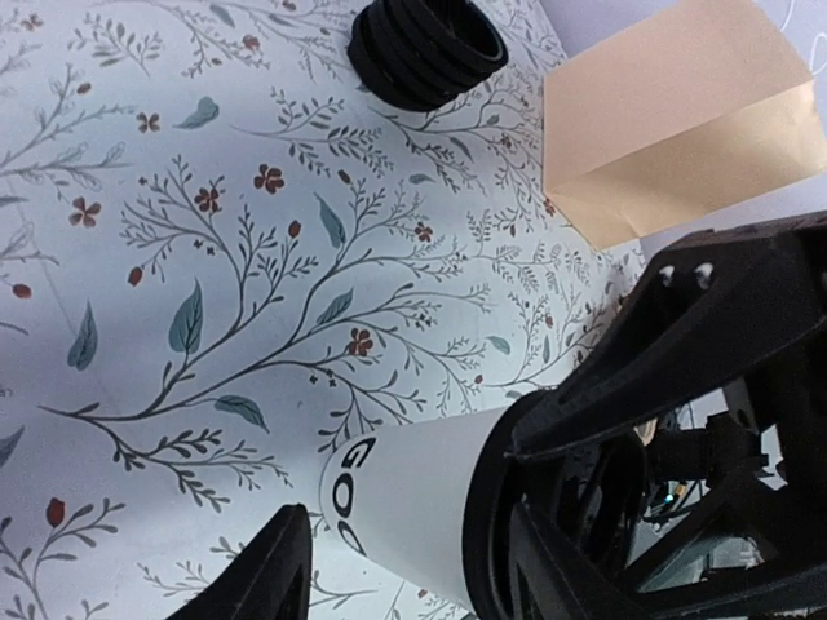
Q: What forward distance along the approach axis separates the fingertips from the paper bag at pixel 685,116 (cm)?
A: ~26.6 centimeters.
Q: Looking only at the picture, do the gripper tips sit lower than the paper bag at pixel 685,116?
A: Yes.
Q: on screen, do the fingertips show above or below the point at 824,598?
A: Above.
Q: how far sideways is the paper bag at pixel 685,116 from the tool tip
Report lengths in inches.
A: 8.8 inches to the right.
